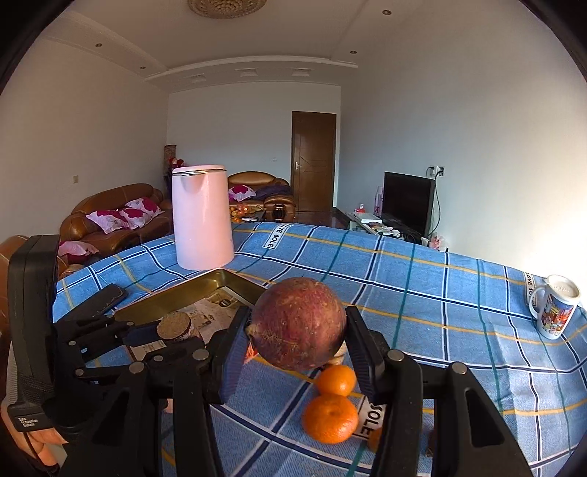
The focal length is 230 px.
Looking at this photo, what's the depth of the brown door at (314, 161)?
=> 4.20 m
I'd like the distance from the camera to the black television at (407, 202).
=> 1.66 m
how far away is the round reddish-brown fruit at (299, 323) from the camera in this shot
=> 0.09 m
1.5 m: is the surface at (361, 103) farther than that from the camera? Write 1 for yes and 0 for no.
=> 1
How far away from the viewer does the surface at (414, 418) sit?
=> 0.04 m
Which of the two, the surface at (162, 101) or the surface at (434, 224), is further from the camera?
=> The surface at (162, 101)
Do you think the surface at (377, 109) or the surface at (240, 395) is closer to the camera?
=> The surface at (240, 395)
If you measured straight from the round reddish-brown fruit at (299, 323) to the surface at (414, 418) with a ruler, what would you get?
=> 0.06 m
